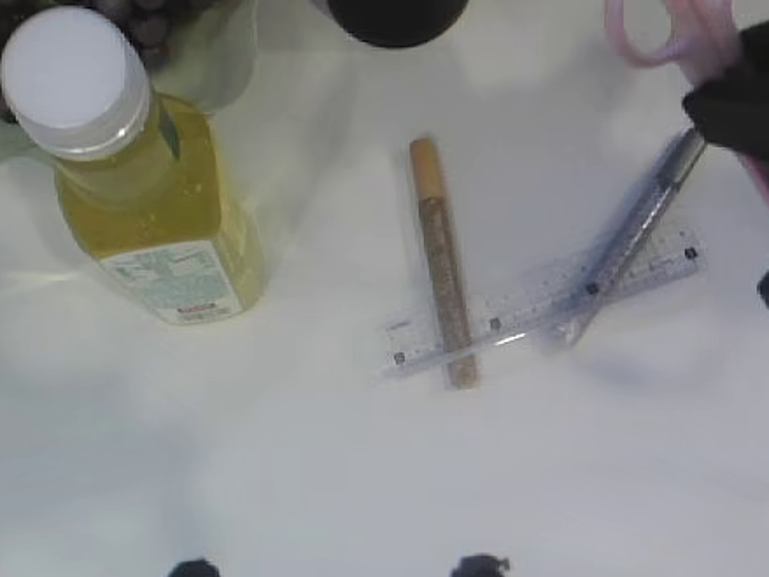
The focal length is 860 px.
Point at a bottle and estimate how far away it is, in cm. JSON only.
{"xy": [149, 206], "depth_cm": 30.2}
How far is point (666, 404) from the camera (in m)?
0.421
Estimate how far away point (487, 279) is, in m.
0.436
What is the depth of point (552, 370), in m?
0.427
